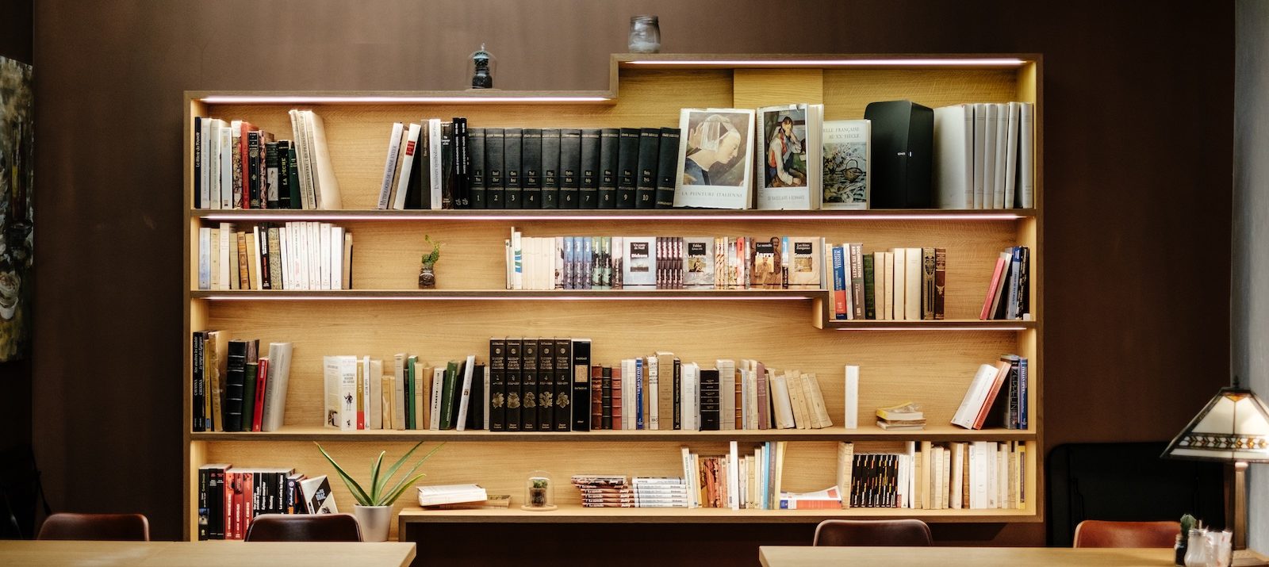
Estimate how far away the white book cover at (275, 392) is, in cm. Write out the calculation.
Edge pixels: (282, 342), (269, 431)
True size: about 33.7 cm
Size in the image = sqrt((282 - 269)^2 + (431 - 342)^2) = 90 px
Focal length: about 960 px
Distance = focal length * true size / size in the image = 960 * 33.7 / 90 = 359.5 cm
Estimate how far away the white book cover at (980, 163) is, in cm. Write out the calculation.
Edge pixels: (980, 103), (978, 209)
True size: about 38.0 cm
Size in the image = sqrt((980 - 978)^2 + (209 - 103)^2) = 106 px
Distance = focal length * true size / size in the image = 960 * 38.0 / 106 = 344.2 cm
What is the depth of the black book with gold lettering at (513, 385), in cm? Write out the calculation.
Edge pixels: (514, 339), (513, 431)
True size: about 34.1 cm
Size in the image = sqrt((514 - 513)^2 + (431 - 339)^2) = 92 px
Distance = focal length * true size / size in the image = 960 * 34.1 / 92 = 355.8 cm
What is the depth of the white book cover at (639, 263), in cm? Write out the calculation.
Edge pixels: (639, 237), (639, 290)
True size: about 19.3 cm
Size in the image = 290 - 237 = 53 px
Distance = focal length * true size / size in the image = 960 * 19.3 / 53 = 349.6 cm
